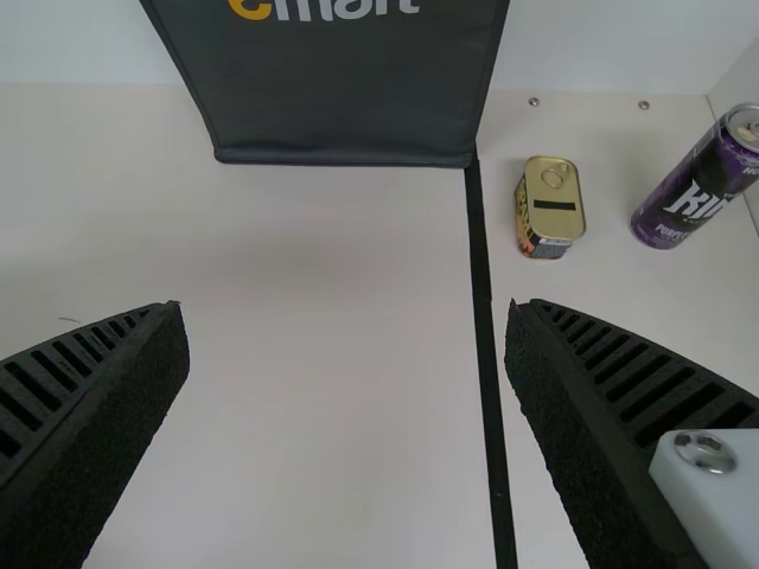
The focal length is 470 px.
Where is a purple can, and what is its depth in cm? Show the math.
Pixel: (695, 190)
Endpoints: (683, 158), (731, 201)
Span in the image = sqrt((731 - 683)^2 + (201 - 158)^2) = 64 px
Physical span: about 5.5 cm
Distance = focal length * physical span / span in the image = 470 * 5.5 / 64 = 40.4 cm
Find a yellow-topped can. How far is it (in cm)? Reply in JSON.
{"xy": [550, 202], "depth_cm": 47.1}
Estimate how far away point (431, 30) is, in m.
0.39
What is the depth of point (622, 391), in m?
0.08
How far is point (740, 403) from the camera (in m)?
0.07
